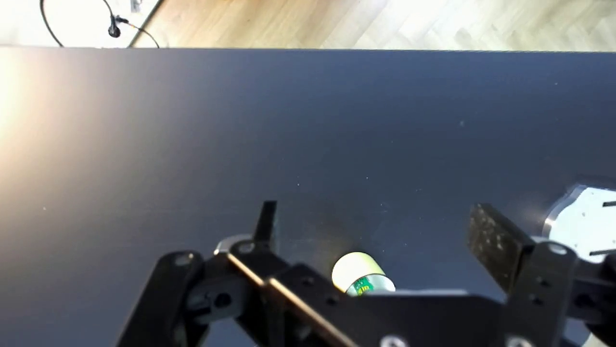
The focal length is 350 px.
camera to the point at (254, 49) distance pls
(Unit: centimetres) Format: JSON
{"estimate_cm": 51.4}

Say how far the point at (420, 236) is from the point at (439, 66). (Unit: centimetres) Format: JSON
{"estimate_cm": 30.8}

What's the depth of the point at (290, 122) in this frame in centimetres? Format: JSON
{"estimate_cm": 55.4}

